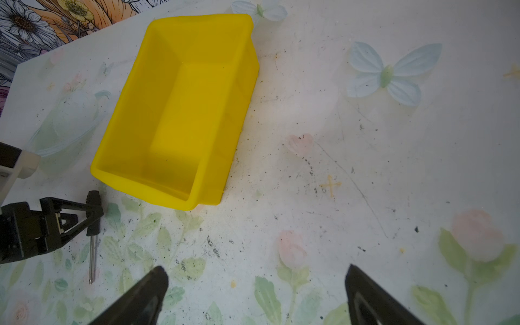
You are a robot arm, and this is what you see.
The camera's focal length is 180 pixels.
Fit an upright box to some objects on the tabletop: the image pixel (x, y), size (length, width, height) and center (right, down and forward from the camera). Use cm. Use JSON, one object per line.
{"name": "yellow plastic bin", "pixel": [170, 138], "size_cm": [24.1, 17.6, 7.7], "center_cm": [-11.1, -6.7, 27.4]}

